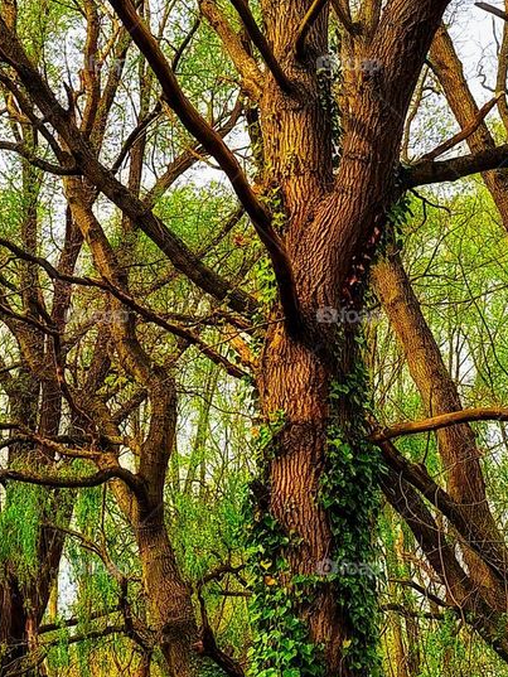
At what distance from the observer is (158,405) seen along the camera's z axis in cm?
797

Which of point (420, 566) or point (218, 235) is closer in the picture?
point (420, 566)

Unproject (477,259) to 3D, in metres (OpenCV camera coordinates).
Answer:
(2.83, -1.01, 11.92)

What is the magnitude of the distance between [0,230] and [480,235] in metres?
5.90

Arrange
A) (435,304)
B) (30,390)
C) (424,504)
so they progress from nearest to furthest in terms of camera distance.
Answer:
(424,504)
(435,304)
(30,390)

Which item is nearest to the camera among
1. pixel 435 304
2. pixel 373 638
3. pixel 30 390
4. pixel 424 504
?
pixel 373 638

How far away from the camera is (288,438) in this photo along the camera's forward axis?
14.7 ft

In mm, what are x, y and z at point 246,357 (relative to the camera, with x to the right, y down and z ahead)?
(-31, 86, 4858)

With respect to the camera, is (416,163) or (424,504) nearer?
(416,163)

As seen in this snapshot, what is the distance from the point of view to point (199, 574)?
30.3 feet

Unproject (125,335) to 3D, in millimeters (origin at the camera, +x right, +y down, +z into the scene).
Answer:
(-995, -36, 7638)

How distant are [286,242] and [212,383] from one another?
6.55 m

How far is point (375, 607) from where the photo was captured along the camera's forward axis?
4.50m

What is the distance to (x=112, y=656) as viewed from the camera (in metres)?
11.0

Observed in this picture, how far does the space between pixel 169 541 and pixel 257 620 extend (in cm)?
411

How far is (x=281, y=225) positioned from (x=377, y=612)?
190 cm

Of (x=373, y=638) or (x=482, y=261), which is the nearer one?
(x=373, y=638)

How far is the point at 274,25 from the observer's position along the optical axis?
4.98 m

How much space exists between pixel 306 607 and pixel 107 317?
4.00 meters

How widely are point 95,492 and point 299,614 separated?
572 centimetres

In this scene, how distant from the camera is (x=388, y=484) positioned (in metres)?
6.52

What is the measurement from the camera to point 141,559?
8.04 meters

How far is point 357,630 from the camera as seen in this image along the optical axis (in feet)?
14.4
